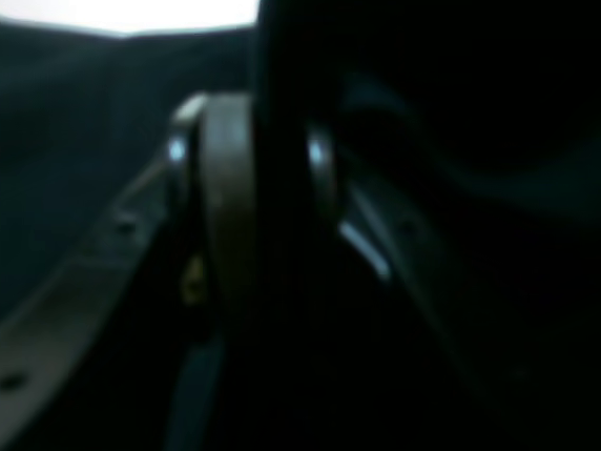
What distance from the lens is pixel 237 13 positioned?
0.249 metres

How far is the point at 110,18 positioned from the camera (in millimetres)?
248

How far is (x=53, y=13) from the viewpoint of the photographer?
248mm

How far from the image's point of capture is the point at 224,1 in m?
0.251

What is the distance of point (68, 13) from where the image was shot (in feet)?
0.815

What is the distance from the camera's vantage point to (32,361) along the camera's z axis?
0.059 metres

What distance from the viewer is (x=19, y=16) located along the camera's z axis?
246 mm

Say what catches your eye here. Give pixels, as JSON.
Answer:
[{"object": "dark cloth", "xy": [543, 14]}]
